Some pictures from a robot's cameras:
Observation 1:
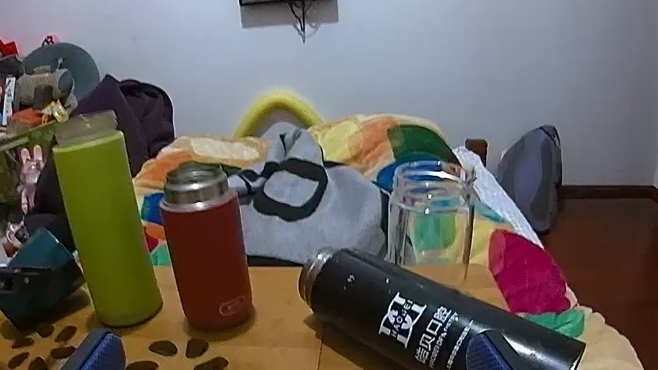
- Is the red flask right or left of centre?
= left
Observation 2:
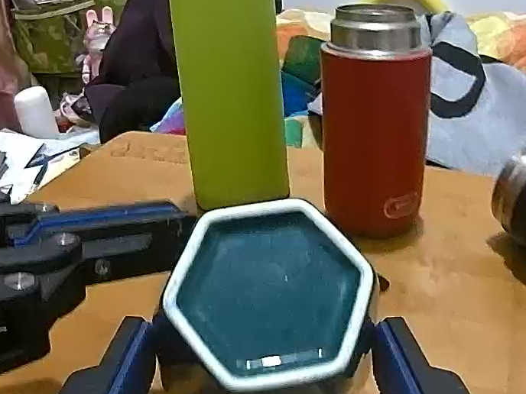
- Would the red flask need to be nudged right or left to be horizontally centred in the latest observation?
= left
